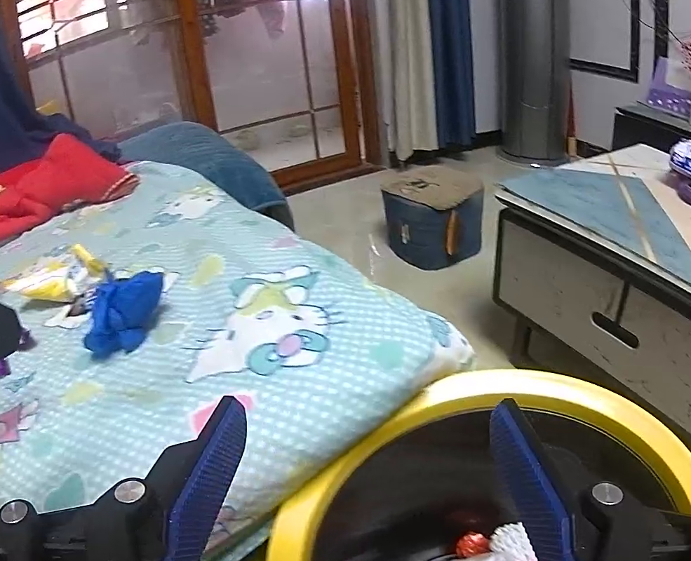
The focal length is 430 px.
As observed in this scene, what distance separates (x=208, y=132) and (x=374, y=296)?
125.3 cm

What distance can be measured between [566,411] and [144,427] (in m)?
0.273

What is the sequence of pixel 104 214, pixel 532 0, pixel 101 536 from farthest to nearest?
pixel 532 0 > pixel 104 214 > pixel 101 536

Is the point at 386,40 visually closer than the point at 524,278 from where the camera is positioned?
No

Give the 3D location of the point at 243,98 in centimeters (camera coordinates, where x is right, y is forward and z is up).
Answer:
(-49.6, 191.1, 87.7)

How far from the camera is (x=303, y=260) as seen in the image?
13.61 inches

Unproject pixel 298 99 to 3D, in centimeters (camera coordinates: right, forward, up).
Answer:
(-24.5, 204.4, 91.5)

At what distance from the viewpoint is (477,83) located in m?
2.158

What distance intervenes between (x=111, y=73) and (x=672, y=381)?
2.150 metres

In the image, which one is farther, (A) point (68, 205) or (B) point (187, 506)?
(A) point (68, 205)

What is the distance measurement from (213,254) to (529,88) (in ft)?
7.037

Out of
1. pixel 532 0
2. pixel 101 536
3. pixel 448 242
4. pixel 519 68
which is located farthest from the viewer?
pixel 519 68

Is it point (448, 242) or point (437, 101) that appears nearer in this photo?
point (448, 242)

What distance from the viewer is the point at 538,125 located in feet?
6.659

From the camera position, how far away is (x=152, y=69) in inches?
63.91

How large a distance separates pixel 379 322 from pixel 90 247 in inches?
14.44

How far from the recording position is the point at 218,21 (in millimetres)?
1668

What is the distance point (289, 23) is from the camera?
5.989 feet

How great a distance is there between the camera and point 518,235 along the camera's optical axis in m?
0.788

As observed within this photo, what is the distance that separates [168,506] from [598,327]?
778 mm

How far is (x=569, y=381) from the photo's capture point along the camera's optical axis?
27.3 centimetres

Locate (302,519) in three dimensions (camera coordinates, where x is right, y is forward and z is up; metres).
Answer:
(-0.026, 0.218, -0.136)

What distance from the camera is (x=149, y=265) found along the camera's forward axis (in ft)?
1.257
